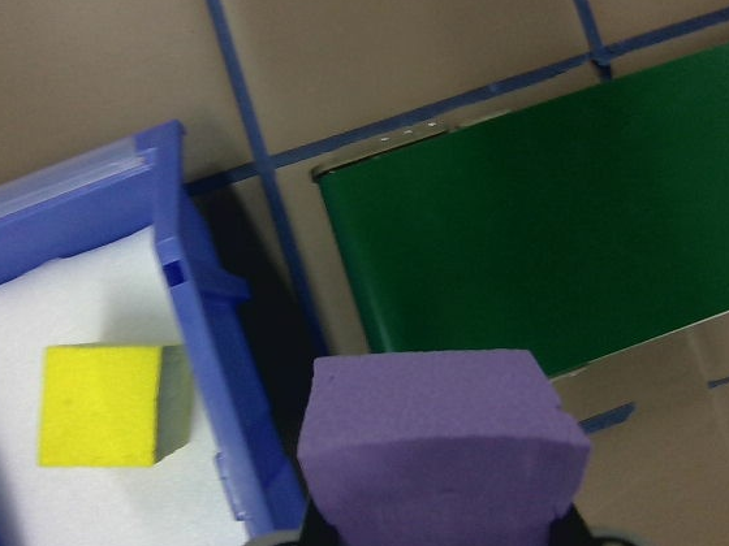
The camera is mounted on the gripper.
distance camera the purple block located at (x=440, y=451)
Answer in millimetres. 123 mm.
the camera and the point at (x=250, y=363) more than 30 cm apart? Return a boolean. true
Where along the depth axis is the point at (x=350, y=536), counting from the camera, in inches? Estimated at 5.0 in.
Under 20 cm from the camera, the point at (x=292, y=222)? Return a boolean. false
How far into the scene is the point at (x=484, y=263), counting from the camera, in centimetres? Looks like 33.5 cm.
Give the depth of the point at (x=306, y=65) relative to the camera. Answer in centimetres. Its depth is about 42.3 cm.
